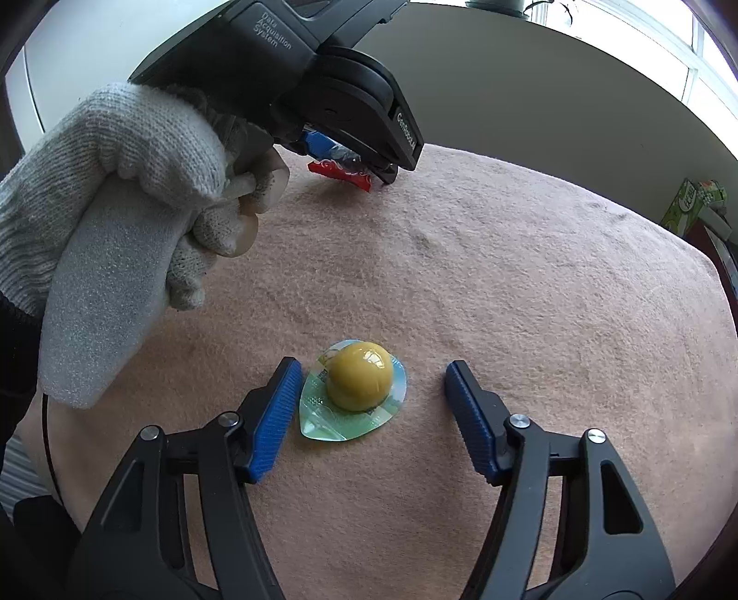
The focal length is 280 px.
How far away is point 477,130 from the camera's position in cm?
55.7

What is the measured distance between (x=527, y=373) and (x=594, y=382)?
0.043 m

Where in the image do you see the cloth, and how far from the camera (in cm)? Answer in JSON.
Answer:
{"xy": [531, 277], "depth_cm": 14.8}

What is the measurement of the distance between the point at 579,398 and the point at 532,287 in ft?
0.223

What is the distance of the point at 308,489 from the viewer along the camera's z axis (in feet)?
0.292

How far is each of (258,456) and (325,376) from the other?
0.177 ft

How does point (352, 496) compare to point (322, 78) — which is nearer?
point (322, 78)

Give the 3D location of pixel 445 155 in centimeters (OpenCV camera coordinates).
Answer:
(6.7, -12.2, 22.8)

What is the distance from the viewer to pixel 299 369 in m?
0.116

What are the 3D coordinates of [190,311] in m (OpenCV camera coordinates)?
(-0.103, 0.011, 0.140)

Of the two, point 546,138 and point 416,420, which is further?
point 546,138

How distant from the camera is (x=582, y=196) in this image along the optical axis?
19.8 centimetres

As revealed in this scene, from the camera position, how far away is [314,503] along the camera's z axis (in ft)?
0.281

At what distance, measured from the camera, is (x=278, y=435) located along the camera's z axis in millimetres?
83

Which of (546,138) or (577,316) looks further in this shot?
(546,138)

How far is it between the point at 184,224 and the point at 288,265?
81 mm

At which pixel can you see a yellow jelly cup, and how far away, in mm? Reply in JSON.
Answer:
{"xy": [360, 381], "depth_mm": 102}

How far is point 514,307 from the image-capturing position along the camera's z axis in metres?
0.136

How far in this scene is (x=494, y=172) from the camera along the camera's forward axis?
0.213 meters
